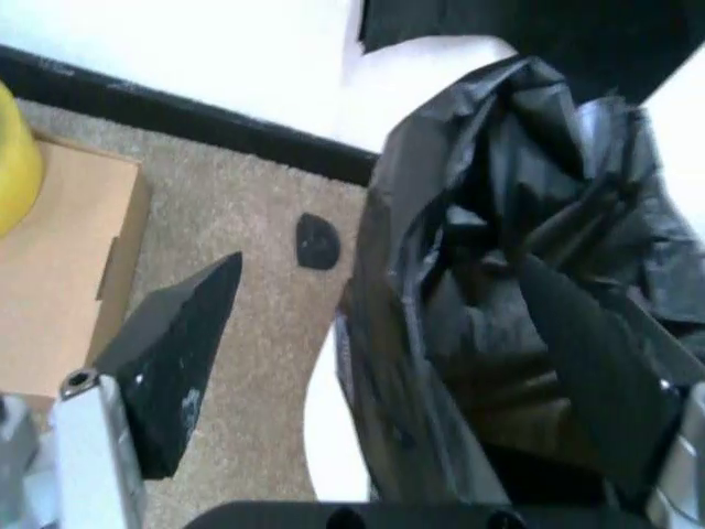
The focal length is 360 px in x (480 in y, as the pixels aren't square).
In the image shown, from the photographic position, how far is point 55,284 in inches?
12.11

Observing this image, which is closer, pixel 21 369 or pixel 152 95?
pixel 21 369

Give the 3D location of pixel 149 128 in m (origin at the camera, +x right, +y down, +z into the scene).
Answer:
(-0.250, -0.128, 0.442)

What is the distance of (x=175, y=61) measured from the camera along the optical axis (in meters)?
0.385

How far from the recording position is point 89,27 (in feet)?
1.169

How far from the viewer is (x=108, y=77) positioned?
0.401 metres

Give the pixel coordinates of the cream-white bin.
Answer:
[331, 442]

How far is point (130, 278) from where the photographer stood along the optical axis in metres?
0.372

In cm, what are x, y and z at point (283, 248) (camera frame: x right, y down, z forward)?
(-8.4, -1.6, 45.4)

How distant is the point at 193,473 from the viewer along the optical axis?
1.107ft

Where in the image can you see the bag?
(517, 277)

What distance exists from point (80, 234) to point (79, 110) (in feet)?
0.550

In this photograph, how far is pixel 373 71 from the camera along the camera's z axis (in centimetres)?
39.2

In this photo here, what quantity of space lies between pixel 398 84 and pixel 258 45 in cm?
15.5

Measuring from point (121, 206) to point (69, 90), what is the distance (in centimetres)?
15.3

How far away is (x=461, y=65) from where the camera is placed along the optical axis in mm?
382

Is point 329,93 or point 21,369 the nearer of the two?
point 21,369

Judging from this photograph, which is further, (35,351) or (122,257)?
(122,257)

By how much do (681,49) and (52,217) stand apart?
551 mm
